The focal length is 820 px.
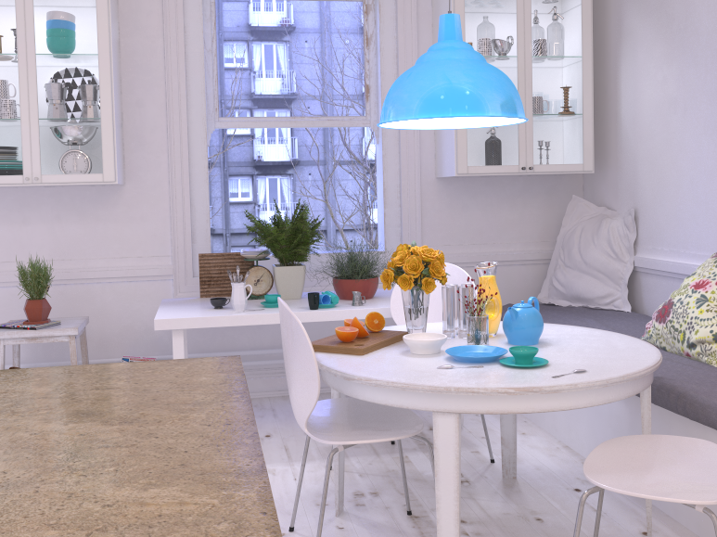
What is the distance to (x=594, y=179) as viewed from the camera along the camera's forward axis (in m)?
4.93

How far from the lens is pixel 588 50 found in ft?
15.1

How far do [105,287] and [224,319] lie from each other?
47.2 inches

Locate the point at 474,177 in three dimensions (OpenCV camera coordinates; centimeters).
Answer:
(70, -55, 494)

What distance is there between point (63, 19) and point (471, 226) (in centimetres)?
254

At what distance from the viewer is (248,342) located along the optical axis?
4775 millimetres

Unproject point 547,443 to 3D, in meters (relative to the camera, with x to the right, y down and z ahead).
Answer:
(0.86, 0.79, 3.77)

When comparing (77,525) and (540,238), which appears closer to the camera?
(77,525)

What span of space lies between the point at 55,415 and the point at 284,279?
2.96 m

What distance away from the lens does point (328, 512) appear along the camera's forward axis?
3035 mm

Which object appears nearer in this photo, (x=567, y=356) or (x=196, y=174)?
(x=567, y=356)

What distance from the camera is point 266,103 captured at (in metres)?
4.82

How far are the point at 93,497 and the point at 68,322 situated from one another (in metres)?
3.53

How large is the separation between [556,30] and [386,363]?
2746mm

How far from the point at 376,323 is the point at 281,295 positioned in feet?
4.27

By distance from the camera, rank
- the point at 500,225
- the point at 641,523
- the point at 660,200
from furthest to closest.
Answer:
the point at 500,225
the point at 660,200
the point at 641,523

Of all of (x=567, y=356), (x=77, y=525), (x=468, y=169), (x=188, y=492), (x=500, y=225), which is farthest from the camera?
(x=500, y=225)

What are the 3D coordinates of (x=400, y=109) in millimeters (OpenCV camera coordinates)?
(149, -566, 2915)

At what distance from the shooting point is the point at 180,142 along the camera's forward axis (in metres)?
4.60

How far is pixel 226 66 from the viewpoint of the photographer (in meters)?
4.76

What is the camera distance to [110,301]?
182 inches

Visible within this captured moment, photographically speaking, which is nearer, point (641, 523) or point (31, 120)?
point (641, 523)

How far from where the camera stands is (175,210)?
4621 mm
